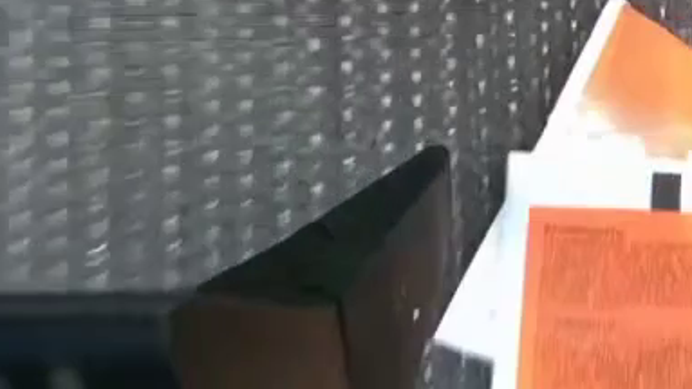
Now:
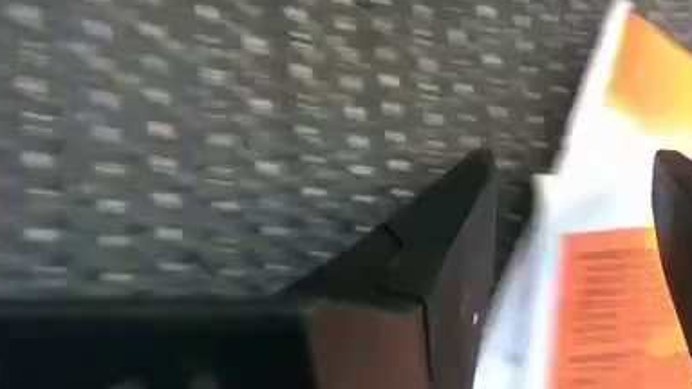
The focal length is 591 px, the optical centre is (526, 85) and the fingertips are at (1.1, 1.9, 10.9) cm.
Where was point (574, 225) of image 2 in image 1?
[549, 200]
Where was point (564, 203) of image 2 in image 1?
[538, 180]
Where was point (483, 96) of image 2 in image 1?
[496, 92]
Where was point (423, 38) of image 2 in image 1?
[449, 41]
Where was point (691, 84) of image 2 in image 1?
[688, 76]
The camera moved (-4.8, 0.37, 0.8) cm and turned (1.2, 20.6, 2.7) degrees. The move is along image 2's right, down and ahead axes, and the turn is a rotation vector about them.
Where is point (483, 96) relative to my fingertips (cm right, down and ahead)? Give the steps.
Same point in image 1: (496, 92)
Lens distortion: small
Without the rotation = (496, 92) rotated by (-1.2, -20.6, -2.7) degrees = (270, 113)
Parallax in x = 270 − 483 = -213 px
Pixels from centre = 270 − 526 = -256 px
Depth = (focal length × move right − pixels from centre × move ahead) / parallax = (591 × (-4.8) − (-256) × 0.8) / (-213) = (-2836.8 − (-204.8)) / (-213) = -2632 / (-213) = 12.4 cm
Right of the camera = (x − centre x) × depth / focal length = (483 − 526) × 12.4 / 591 = -0.9 cm
Down from the camera = (y − centre y) × depth / focal length = (96 − 85) × 12.4 / 591 = 0.2 cm
From the fingertips = (right, down, depth) − fingertips = (-0.9, 0.2, 12.4) − (1.1, 1.9, 10.9) = (-2.0, -1.7, 1.5) cm
Would closing now pinch that exact spot? no
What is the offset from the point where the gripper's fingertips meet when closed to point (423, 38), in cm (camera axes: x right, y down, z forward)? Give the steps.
Same point in image 1: (449, 41)
Lens distortion: small
Without the rotation = (449, 41) rotated by (-1.2, -20.6, -2.7) degrees = (210, 58)
Parallax in x = 210 − 423 = -213 px
Pixels from centre = 210 − 526 = -316 px
Depth = (focal length × move right − pixels from centre × move ahead) / parallax = (591 × (-4.8) − (-316) × 0.8) / (-213) = (-2836.8 − (-252.8)) / (-213) = -2584 / (-213) = 12.1 cm
Right of the camera = (x − centre x) × depth / focal length = (423 − 526) × 12.1 / 591 = -2.1 cm
Down from the camera = (y − centre y) × depth / focal length = (38 − 85) × 12.1 / 591 = -1.0 cm
From the fingertips = (right, down, depth) − fingertips = (-2.1, -1.0, 12.1) − (1.1, 1.9, 10.9) = (-3.2, -2.9, 1.2) cm
Would closing now pinch that exact spot? no
